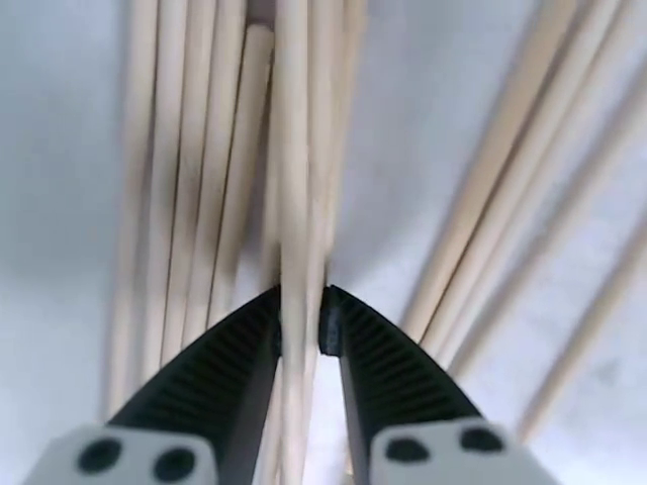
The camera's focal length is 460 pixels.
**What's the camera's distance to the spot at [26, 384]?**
roughly 18.6 cm

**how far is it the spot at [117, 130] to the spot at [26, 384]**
roughly 11.8 cm

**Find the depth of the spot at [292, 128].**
roughly 11.4 cm

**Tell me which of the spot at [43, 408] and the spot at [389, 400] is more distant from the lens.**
the spot at [43, 408]

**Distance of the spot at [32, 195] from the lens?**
roughly 14.9 cm

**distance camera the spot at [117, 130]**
roughly 13.9 cm

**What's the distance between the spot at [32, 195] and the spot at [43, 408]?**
roughly 9.8 cm

